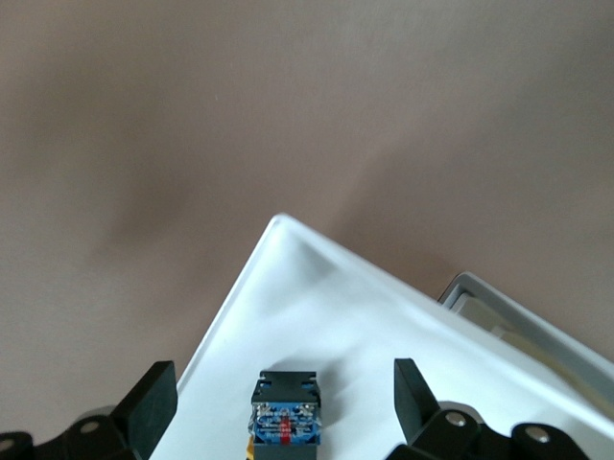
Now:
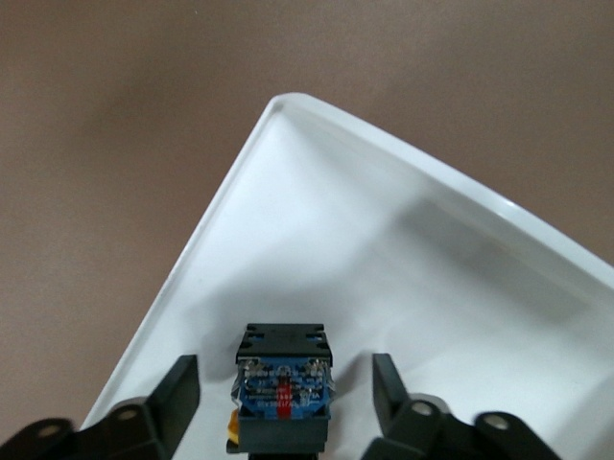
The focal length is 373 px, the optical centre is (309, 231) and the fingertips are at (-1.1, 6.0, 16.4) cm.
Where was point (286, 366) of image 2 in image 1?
[286, 408]
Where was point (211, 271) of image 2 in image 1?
[232, 336]
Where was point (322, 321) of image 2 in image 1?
[315, 370]
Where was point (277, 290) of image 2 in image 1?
[281, 349]
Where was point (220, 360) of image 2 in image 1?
[239, 404]
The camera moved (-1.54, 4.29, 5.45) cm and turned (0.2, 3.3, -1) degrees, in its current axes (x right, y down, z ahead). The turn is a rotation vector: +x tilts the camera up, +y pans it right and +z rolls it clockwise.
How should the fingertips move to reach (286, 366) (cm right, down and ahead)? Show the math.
Same point in image 1: (286, 408)
Lens distortion: small
Without the rotation = (286, 408) rotated by (-0.2, -3.3, 1) degrees = (261, 410)
Disparity in y = 410 − 366 = 44 px
Pixels from centre = 410 − 231 = 179 px
Depth = (focal length × move down − pixels from centre × move ahead) / disparity = (373 × 4.29 − 179 × 5.45) / 44 = (1600.17 − 975.55) / 44 = 624.62 / 44 = 14.2 cm
Right of the camera = (x − centre x) × depth / focal length = (286 − 309) × 14.2 / 373 = -0.9 cm
Down from the camera = (y − centre y) × depth / focal length = (366 − 231) × 14.2 / 373 = 5.1 cm
Offset = (right, down, depth) − fingertips = (-0.9, 5.1, 14.2) − (-1.1, 6.0, 16.4) = (0.2, -0.9, -2.2) cm
Between the fingers? maybe
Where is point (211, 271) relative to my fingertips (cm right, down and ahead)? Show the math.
Same point in image 1: (232, 336)
Lens distortion: small
Without the rotation = (232, 336) rotated by (-0.2, -3.3, 1) degrees = (207, 337)
Disparity in y = 337 − 271 = 66 px
Pixels from centre = 337 − 231 = 106 px
Depth = (focal length × move down − pixels from centre × move ahead) / disparity = (373 × 4.29 − 106 × 5.45) / 66 = (1600.17 − 577.7) / 66 = 1022.47 / 66 = 15.5 cm
Right of the camera = (x − centre x) × depth / focal length = (211 − 309) × 15.5 / 373 = -4.1 cm
Down from the camera = (y − centre y) × depth / focal length = (271 − 231) × 15.5 / 373 = 1.7 cm
Offset = (right, down, depth) − fingertips = (-4.1, 1.7, 15.5) − (-1.1, 6.0, 16.4) = (-3.0, -4.3, -0.9) cm
Between the fingers? no
